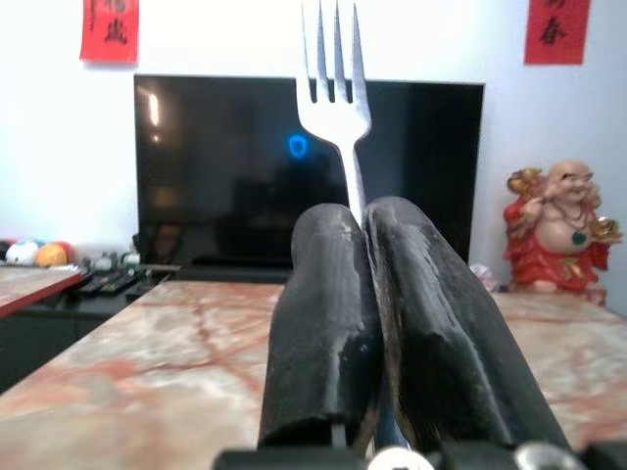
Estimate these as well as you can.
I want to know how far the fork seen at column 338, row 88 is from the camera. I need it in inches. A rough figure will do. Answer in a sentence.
From where the picture was taken, the fork seen at column 338, row 88 is about 5 in away.
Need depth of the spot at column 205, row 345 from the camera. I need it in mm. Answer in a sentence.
From the lens, the spot at column 205, row 345 is about 538 mm away.
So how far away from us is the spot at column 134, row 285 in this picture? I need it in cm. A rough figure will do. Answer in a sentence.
Along the camera's viewing axis, the spot at column 134, row 285 is 126 cm out.
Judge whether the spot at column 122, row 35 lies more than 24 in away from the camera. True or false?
True
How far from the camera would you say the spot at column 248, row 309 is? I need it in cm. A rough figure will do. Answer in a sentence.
From the viewpoint of this photo, the spot at column 248, row 309 is 68 cm away.
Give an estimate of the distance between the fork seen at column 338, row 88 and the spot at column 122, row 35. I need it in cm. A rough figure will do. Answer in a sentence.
The distance of the fork seen at column 338, row 88 from the spot at column 122, row 35 is about 148 cm.
